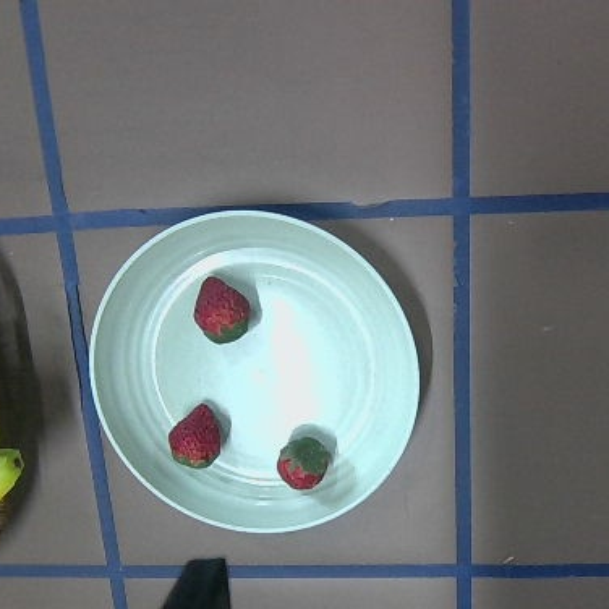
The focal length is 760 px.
- distance from camera to the plate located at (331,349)?
A: 0.22 meters
B: 0.46 meters
- B: 0.46 meters
- sideways move needed to align with the plate?
A: right: 0.06 meters
B: left: 0.06 meters
- B: left: 0.06 meters
